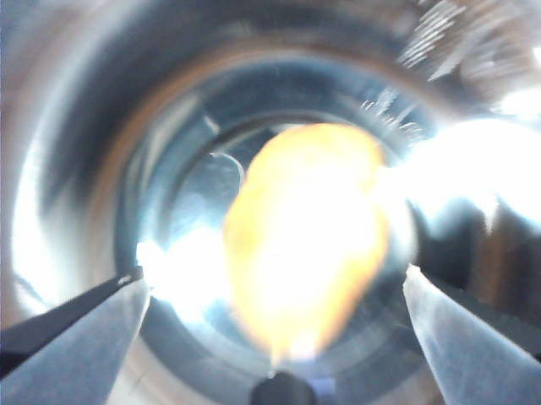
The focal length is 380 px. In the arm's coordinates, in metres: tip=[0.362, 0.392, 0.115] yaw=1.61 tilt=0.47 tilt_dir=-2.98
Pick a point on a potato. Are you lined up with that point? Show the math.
Potato: pixel (304, 245)
Where the gripper would land: (276, 274)
Offset right in the image ≈ 0.009 m
Offset up in the image ≈ 0.011 m
Image right, in the arm's axes = (cos(yaw), sin(yaw)) = (cos(1.61), sin(1.61)) = (-0.039, 0.999)
Image up, in the arm's axes = (-sin(yaw), cos(yaw)) = (-0.999, -0.039)
Move = offset right × image right + offset up × image up = 0.009 × (-0.039, 0.999) + 0.011 × (-0.999, -0.039) = (-0.011, 0.009) m
Target = tip + move = (0.362, 0.392) + (-0.011, 0.009) = (0.351, 0.401) m
Distance to move = √((-0.011)² + 0.009²) = 0.014 m
Lined up (within 0.02 m)? 0.014 < 0.02, so yes
